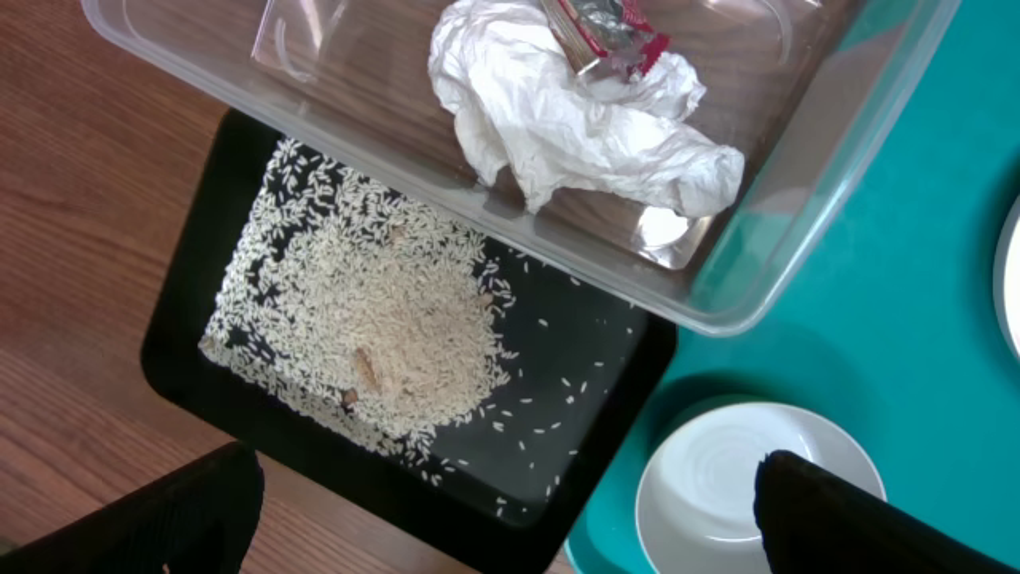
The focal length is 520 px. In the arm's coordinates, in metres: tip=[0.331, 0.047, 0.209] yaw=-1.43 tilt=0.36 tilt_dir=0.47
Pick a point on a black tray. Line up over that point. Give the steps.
Black tray: at (512, 542)
Spot straight below the gripper: (555, 303)
Error right in the picture ≈ -0.023 m
Error up in the picture ≈ -0.151 m
Picture right, in the arm's axes = (cos(yaw), sin(yaw)) = (cos(-1.43), sin(-1.43)) = (0.140, -0.990)
Picture up, in the arm's axes = (-sin(yaw), cos(yaw)) = (0.990, 0.140)
Move = error right × picture right + error up × picture up = -0.023 × (0.140, -0.990) + (-0.151) × (0.990, 0.140) = (-0.153, 0.002) m
Target = tip + move = (0.331, 0.047) + (-0.153, 0.002) = (0.178, 0.049) m
Distance to move = √((-0.153)² + 0.002²) = 0.153 m
Already lined up (within 0.02 m)? 0.153 ≥ 0.02, so no
